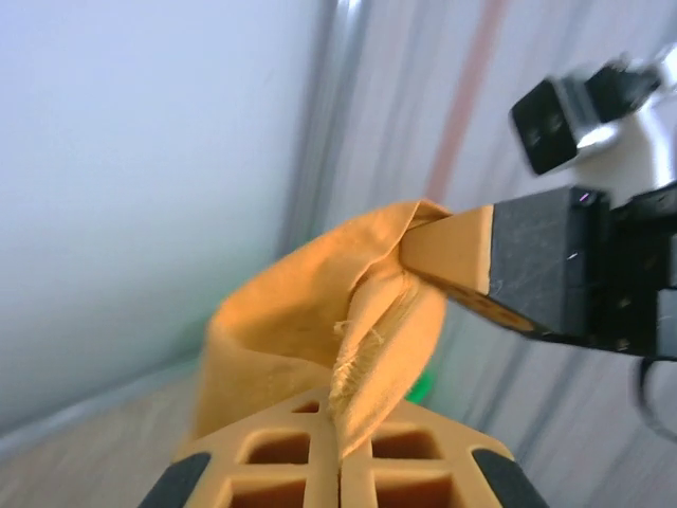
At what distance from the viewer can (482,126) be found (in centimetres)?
63.5

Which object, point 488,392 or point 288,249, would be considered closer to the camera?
point 488,392

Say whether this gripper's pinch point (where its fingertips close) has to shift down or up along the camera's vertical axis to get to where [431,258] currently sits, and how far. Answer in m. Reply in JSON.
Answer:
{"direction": "up", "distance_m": 0.031}

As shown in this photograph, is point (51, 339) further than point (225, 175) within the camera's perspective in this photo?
No

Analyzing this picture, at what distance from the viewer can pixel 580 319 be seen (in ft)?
0.535

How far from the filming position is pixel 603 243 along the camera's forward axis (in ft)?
0.548

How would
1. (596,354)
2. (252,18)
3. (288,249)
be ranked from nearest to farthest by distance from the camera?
(596,354), (252,18), (288,249)

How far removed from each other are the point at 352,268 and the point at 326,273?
0.011m

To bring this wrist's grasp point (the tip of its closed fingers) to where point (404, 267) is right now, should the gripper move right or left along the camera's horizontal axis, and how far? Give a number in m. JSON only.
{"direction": "right", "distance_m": 0.030}

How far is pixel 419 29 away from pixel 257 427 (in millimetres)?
731

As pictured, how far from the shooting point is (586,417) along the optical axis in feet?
2.004

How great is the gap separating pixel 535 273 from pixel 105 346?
75.9 cm

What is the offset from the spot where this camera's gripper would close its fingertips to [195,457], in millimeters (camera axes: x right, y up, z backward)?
(-22, 3, 31)

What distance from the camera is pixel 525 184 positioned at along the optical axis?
0.611m

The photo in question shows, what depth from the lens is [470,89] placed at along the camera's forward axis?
0.637m

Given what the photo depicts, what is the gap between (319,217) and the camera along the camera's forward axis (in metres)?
0.876

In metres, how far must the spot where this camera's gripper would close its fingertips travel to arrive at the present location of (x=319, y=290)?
0.068

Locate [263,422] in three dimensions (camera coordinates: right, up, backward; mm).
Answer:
(-13, -30, -73)

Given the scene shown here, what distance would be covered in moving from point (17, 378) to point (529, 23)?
919 mm

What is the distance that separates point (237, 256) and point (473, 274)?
761 mm

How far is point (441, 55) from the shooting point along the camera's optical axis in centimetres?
65.4

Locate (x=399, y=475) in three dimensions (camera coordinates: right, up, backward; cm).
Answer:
(0.9, -3.2, -5.9)

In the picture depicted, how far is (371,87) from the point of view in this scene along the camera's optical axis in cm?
74.6

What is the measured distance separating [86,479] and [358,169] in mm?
652

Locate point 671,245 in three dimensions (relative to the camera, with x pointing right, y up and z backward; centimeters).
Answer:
(11.8, 0.2, -14.3)

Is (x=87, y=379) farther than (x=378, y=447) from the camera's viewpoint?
Yes

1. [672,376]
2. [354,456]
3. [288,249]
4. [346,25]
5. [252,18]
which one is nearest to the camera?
[354,456]
